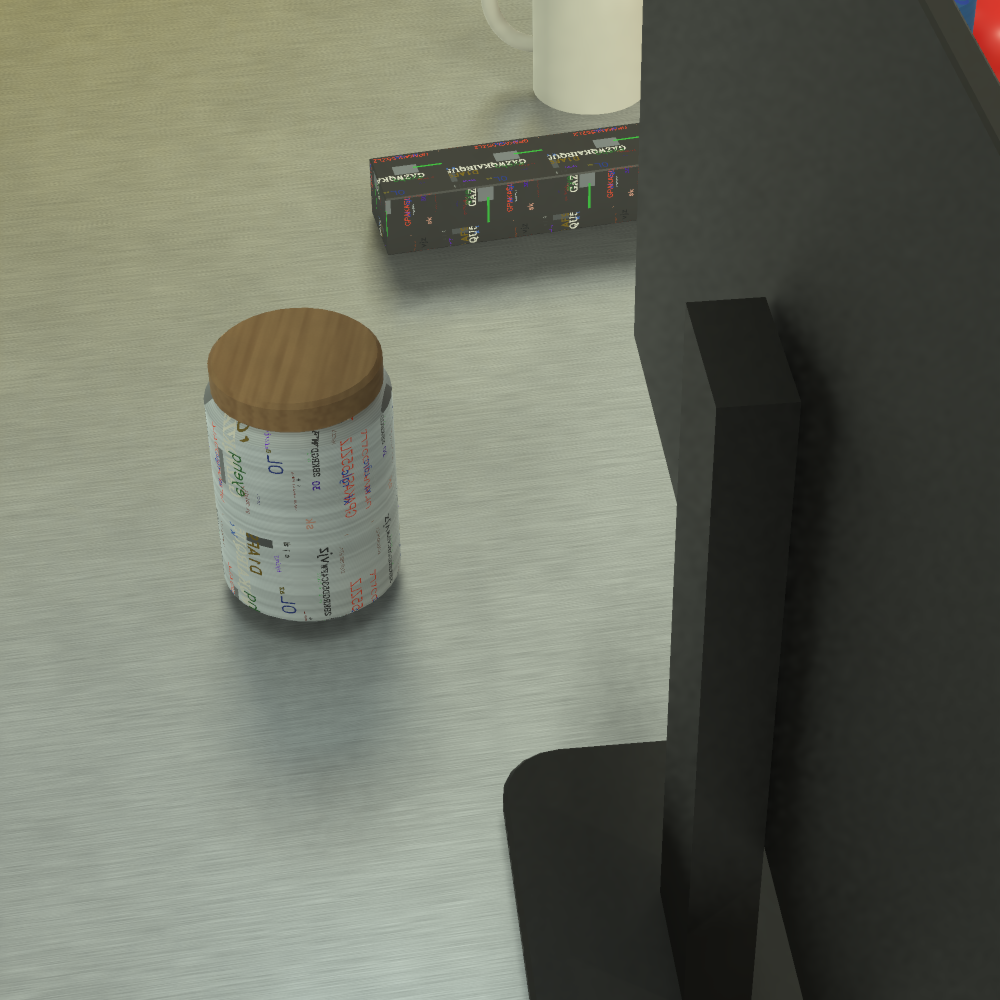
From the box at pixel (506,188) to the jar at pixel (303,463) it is 33.3 cm.
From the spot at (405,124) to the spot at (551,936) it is 63.0 cm.
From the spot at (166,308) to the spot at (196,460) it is 13.3 cm.
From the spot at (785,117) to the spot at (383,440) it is 34.6 cm.
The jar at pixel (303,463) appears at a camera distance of 96.1 cm.
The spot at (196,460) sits 111.5 cm from the camera.
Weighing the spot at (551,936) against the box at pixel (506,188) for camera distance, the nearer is the spot at (551,936).
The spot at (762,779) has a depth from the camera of 77.3 cm.
